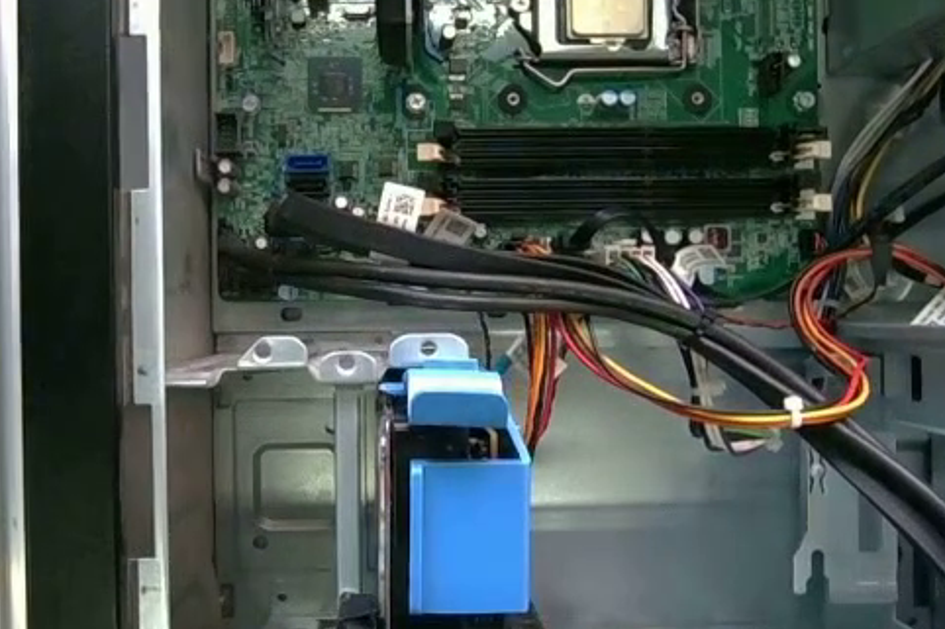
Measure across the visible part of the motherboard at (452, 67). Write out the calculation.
Physical span ~ 24.1 cm
Edges: (216, 67), (816, 67)
Span in the image = 816 - 216 = 600 px
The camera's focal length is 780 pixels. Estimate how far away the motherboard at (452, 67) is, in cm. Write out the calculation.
Distance from the camera = focal length * physical span / span in the image = 780 * 24.1 / 600 = 31.3 cm
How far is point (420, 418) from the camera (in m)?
0.129
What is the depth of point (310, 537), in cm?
32.2
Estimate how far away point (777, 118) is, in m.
0.311
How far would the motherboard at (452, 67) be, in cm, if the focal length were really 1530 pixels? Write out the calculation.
Distance from the camera = focal length * physical span / span in the image = 1530 * 24.1 / 600 = 61.5 cm
